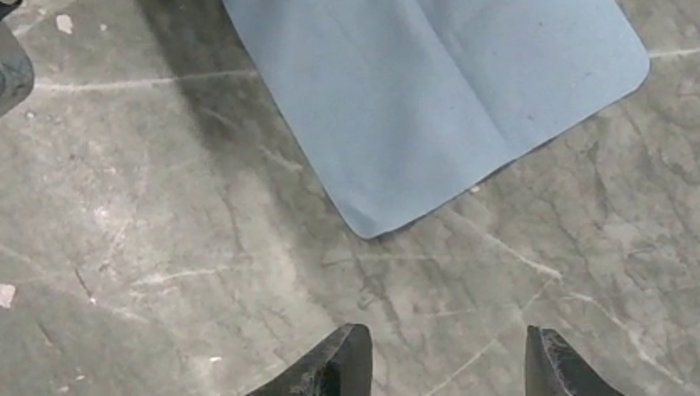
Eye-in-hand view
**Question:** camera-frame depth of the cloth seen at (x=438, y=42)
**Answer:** Approx. 28.6 cm

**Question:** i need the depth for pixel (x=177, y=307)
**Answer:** Approx. 28.5 cm

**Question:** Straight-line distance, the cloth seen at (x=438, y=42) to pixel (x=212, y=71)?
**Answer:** Approx. 8.8 cm

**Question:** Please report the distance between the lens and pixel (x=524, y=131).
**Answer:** Approx. 27.4 cm

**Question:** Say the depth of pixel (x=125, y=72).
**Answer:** Approx. 30.4 cm

